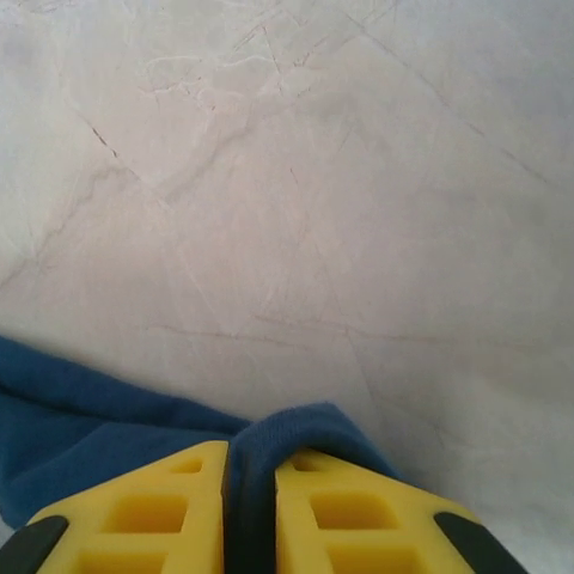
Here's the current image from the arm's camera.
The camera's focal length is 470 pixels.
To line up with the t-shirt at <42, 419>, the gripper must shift left.
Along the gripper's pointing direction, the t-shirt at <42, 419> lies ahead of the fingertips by 0.08 m.
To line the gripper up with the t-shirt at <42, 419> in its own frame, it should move 0.08 m left and 0.06 m down.
